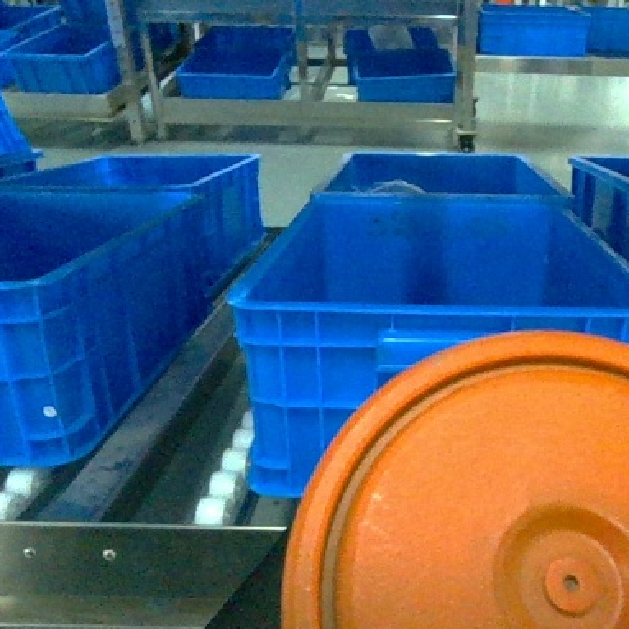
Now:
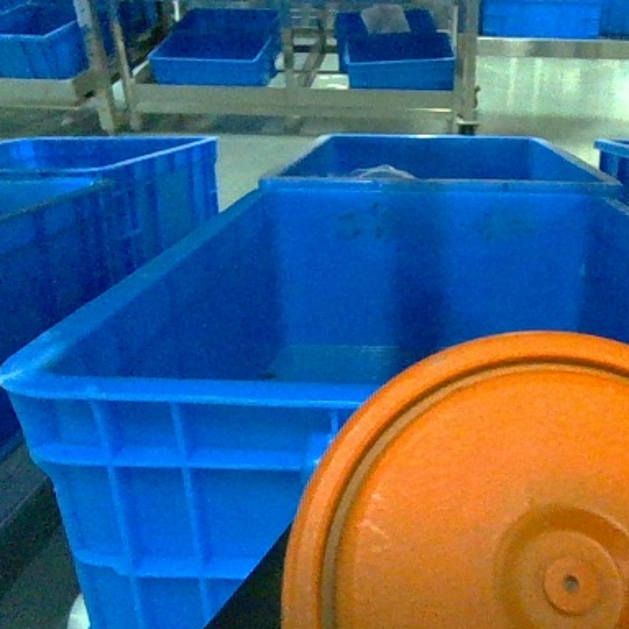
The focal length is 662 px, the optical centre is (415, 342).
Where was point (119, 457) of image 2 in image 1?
[285, 341]
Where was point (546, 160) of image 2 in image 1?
[525, 175]
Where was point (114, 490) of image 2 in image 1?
[281, 358]
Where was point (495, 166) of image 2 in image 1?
[486, 178]
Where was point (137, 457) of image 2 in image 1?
[294, 341]
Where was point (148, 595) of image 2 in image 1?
[292, 419]
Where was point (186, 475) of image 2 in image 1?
[317, 350]
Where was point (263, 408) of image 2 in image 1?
[357, 316]
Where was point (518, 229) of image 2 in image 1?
[498, 229]
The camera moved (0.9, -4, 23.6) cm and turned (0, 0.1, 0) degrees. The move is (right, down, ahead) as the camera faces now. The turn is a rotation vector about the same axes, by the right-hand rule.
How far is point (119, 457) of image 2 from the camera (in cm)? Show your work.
In image 1: (285, 341)
Lens distortion: small
With the camera's turn undone = (285, 341) rotated by (0, -0.1, 0) degrees = (284, 341)
Parallax in x = 284 - 119 = 165 px
Pixels from centre = 284 - 415 = -131 px
Depth = (focal length × move right - pixels from centre × move ahead) / parallax = (662 × 0.9 - (-131) × 23.6) / 165 = (595.8 - (-3091.6)) / 165 = 3687.4 / 165 = 22.3 cm
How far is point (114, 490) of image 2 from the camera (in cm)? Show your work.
In image 1: (281, 358)
Lens distortion: small
With the camera's turn undone = (281, 358) rotated by (0, -0.1, 0) degrees = (280, 358)
Parallax in x = 280 - 114 = 166 px
Pixels from centre = 280 - 415 = -135 px
Depth = (focal length × move right - pixels from centre × move ahead) / parallax = (662 × 0.9 - (-135) × 23.6) / 166 = (595.8 - (-3186)) / 166 = 3781.8 / 166 = 22.8 cm
